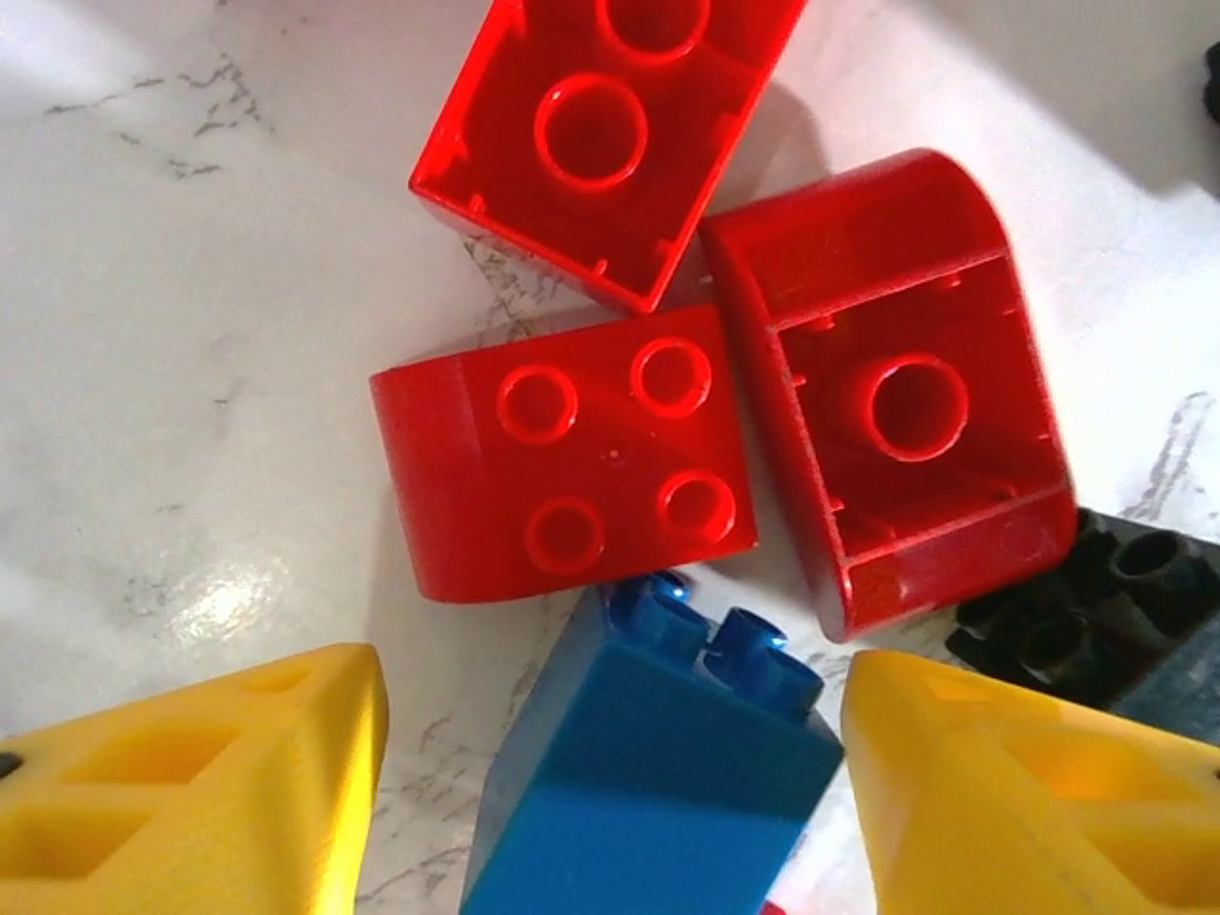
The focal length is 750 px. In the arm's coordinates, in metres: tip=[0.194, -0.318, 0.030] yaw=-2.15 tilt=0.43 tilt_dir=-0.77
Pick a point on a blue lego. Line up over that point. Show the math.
Blue lego: pixel (658, 782)
Spot straight below the gripper: (614, 686)
Gap right in the picture ~ 0.004 m
Gap up in the picture ~ -0.007 m
Picture right, in the arm's axes = (cos(yaw), sin(yaw)) = (cos(-2.15), sin(-2.15)) = (-0.547, -0.837)
Picture up, in the arm's axes = (-sin(yaw), cos(yaw)) = (0.837, -0.547)
Move = gap right * picture right + gap up * picture up = 0.004 * (-0.547, -0.837) + (-0.007) * (0.837, -0.547) = (-0.008, 0.000) m
New position = tip + move = (0.194, -0.318) + (-0.008, 0.000) = (0.186, -0.318) m
Distance to move = sqrt((-0.008)**2 + 0.000**2) = 0.008 m
Lined up before moving (within 0.02 m)? 0.008 < 0.02, so yes
